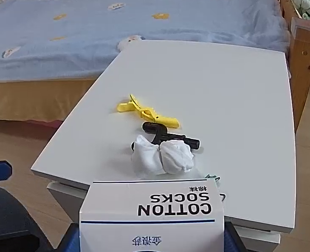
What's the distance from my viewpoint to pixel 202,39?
About 62.9 centimeters.

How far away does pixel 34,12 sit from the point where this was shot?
About 132.4 centimeters.

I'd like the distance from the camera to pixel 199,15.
About 88.5 centimeters.

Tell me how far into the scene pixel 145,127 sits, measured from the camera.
About 35.5 centimeters.

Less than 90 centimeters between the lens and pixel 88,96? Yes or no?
Yes.

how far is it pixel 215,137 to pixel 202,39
About 37.8 centimeters.

